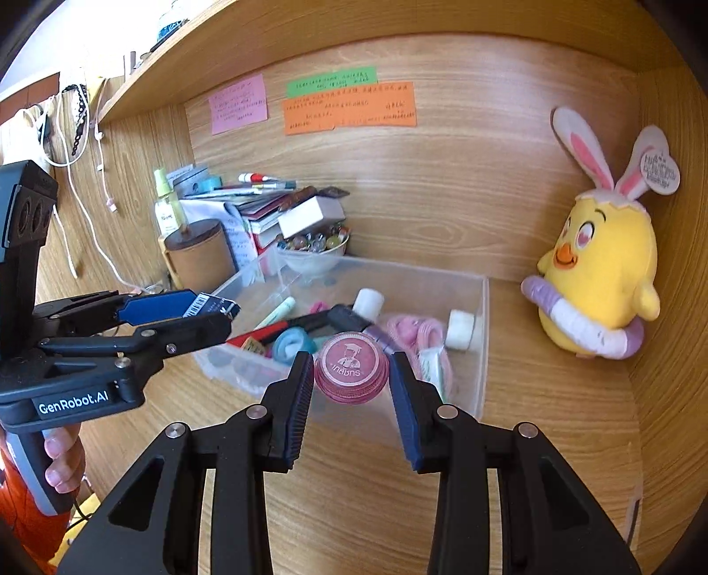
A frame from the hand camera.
[request] camera to the round pink jar at pixel (352, 369) distance pls
(Unit: cm)
[reply] 11.8
[request] Not the pixel distance, the real one: how far is the round pink jar at pixel (352, 369) from the bin at pixel (482, 345), in cm?
[reply] 11.0
[request] farther from camera: point (367, 446) or point (177, 491)?
[reply] point (367, 446)
[request] How far from the camera would you say the bin at pixel (482, 345) is, in cm?
[reply] 17.5
[request] How far away from the viewer does point (344, 452) sit, in cm?
[reply] 19.2
